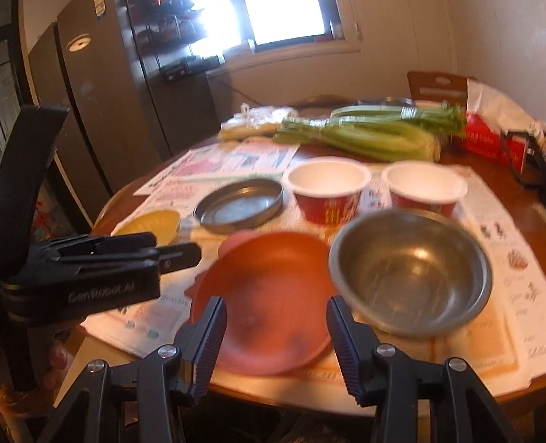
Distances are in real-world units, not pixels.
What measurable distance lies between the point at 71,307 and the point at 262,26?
5.579 feet

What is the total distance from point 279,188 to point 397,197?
182 mm

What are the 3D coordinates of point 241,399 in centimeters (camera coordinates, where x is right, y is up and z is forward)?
(-2.6, -13.9, 16.1)

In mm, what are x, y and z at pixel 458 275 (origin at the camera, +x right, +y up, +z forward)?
(173, -48, 186)

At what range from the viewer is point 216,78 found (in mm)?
1377

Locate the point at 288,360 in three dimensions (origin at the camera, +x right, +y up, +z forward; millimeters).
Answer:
(11, -105, 169)

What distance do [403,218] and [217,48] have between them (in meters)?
1.61

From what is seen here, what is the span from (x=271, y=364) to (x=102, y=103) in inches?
50.34

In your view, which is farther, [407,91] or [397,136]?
[407,91]

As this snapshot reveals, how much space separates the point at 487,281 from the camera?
14.3 cm

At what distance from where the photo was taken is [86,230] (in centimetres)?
152.5

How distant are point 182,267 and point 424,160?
0.40 meters

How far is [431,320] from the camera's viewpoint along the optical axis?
0.17 metres

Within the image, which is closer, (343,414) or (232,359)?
(343,414)

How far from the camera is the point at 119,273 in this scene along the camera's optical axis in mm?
102

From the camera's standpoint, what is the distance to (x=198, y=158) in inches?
26.05

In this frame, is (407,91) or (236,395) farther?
(407,91)

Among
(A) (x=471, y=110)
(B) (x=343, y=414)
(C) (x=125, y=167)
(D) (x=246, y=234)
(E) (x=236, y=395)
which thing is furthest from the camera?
(C) (x=125, y=167)

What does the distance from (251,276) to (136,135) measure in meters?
1.04

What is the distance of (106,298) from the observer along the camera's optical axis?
0.10 metres

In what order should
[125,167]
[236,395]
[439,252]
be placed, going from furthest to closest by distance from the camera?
[125,167]
[439,252]
[236,395]

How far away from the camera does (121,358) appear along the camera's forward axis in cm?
20.5

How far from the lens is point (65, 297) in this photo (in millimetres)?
79
